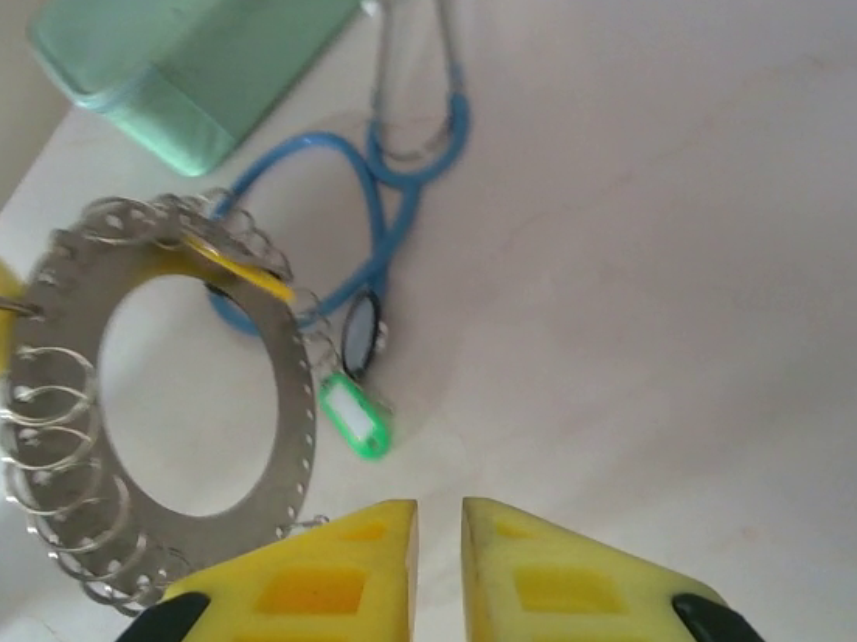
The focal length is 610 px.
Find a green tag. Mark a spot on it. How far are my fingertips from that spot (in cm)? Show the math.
Where the fingertips would meet: pixel (440, 529), depth ≈ 9.4 cm
Green tag: pixel (357, 419), depth ≈ 28.9 cm
Forward = object depth − fingertip depth = 28.9 − 9.4 = 19.5 cm
Right of the fingertips ≈ -3.6 cm
Down from the fingertips ≈ 1.7 cm
Distance = √(forward² + right² + down²) = √(19.5² + (-3.6)² + 1.7²) = 19.9 cm
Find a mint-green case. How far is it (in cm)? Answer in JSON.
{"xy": [177, 39], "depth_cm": 39.0}
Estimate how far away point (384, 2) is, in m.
0.442
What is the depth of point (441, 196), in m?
0.342
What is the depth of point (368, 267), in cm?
32.7
